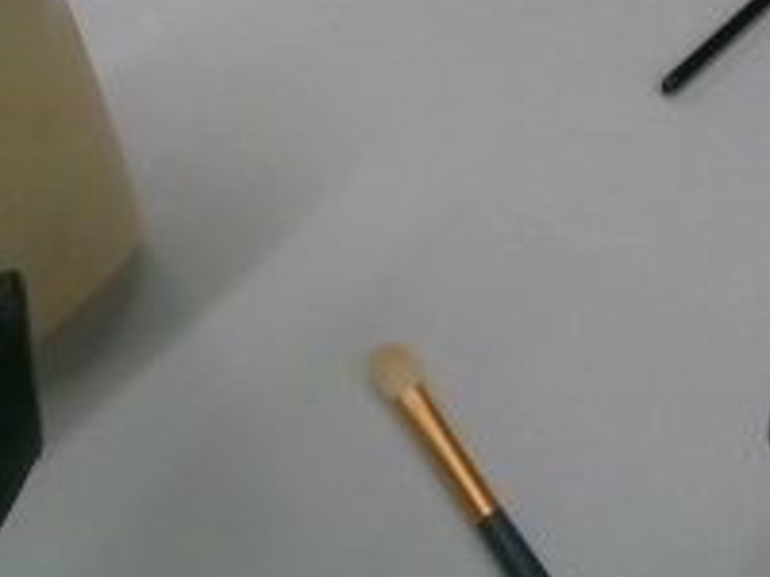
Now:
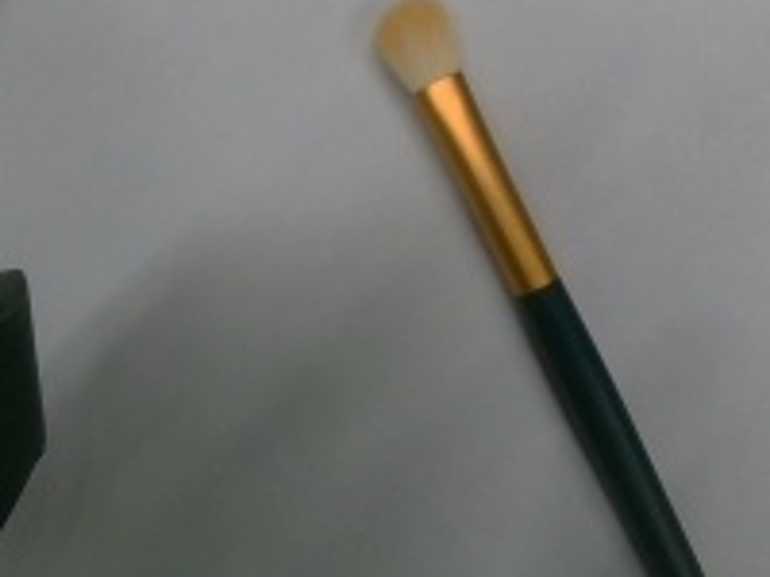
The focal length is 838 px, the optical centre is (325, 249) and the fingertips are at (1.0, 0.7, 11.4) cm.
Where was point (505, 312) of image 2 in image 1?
[465, 532]
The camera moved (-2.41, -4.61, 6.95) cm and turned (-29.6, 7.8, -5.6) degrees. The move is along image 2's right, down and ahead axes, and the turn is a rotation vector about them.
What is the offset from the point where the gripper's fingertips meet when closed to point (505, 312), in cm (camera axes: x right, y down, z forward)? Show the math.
Match in image 1: (465, 532)
Lens distortion: small
Corrected for the turn = (465, 532) rotated by (29.6, -7.8, 5.6) degrees = (338, 93)
Parallax in y = 93 - 312 = -219 px
Pixels from centre = 93 - 249 = -156 px
Depth = (focal length * move down - pixels from centre * move ahead) / parallax = (838 * (-4.61) - (-156) * 6.95) / (-219) = (-3863.18 - (-1084.2)) / (-219) = -2778.98 / (-219) = 12.7 cm
Right of the camera = (x - centre x) * depth / focal length = (505 - 325) * 12.7 / 838 = 2.7 cm
Down from the camera = (y - centre y) * depth / focal length = (312 - 249) * 12.7 / 838 = 1.0 cm
From the fingertips = (right, down, depth) - fingertips = (2.7, 1.0, 12.7) - (1.0, 0.7, 11.4) = (1.7, 0.3, 1.3) cm
Is that point where the fingertips would close? maybe
